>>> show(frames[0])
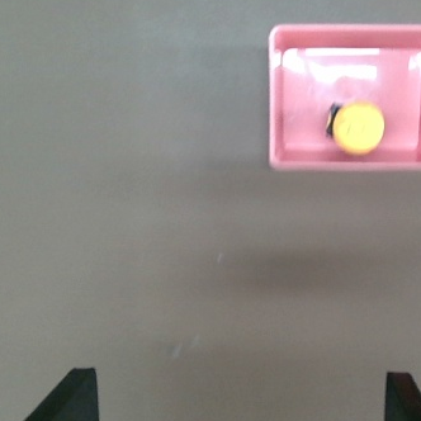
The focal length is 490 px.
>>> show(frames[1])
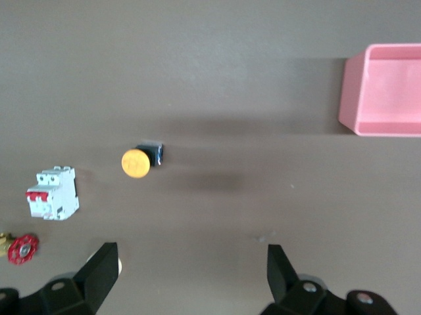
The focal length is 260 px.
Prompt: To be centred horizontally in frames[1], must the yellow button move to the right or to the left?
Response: right

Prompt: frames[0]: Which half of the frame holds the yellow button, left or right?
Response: right

